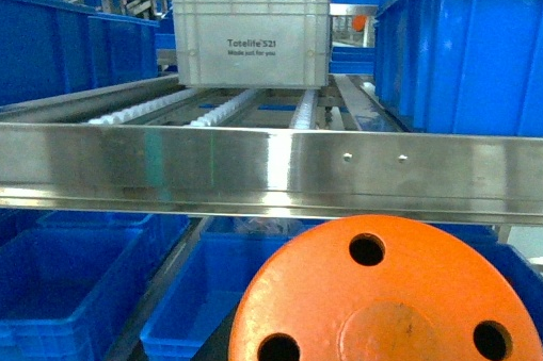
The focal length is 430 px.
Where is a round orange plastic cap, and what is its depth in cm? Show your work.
Location: (386, 346)
Endpoints: (230, 338), (538, 338)
Span in the image = 538 − 230 = 308 px
Physical span ≈ 4.8 cm
Distance = focal length × physical span ÷ span in the image = 430 × 4.8 ÷ 308 = 6.7 cm
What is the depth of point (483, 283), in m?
0.069
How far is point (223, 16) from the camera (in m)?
1.012
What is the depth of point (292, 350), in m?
0.068
